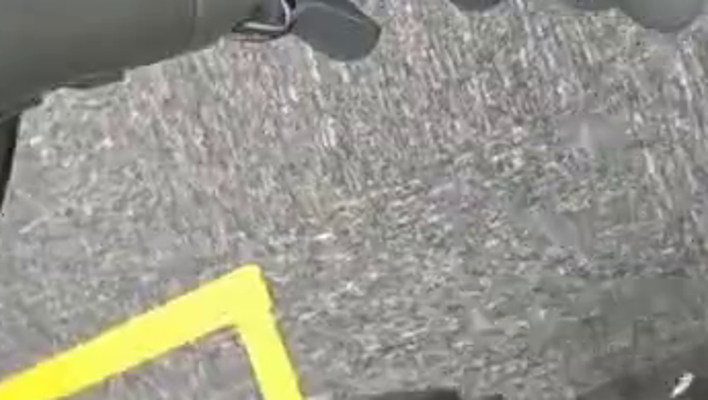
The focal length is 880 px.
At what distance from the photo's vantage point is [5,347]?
901 mm

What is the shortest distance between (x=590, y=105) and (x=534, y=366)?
18.8 centimetres

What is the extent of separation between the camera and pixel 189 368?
0.78 meters

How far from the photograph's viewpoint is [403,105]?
662 millimetres

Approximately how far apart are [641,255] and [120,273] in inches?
18.35

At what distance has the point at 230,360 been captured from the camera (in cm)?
75.2

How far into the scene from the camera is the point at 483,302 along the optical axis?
635 mm

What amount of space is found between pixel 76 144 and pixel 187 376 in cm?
23.4

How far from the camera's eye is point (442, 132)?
2.124 ft

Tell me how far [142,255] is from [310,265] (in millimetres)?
173

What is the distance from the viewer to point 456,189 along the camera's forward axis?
2.112 feet

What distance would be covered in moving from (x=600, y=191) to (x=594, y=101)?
0.203ft

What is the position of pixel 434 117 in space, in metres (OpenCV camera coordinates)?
(0.061, -0.060, 0.651)

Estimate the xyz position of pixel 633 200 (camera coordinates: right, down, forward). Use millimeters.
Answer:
(188, 0, 573)

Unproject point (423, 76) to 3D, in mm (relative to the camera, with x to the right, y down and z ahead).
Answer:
(53, -91, 653)

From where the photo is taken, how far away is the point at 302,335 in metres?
0.72

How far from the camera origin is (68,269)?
853 mm
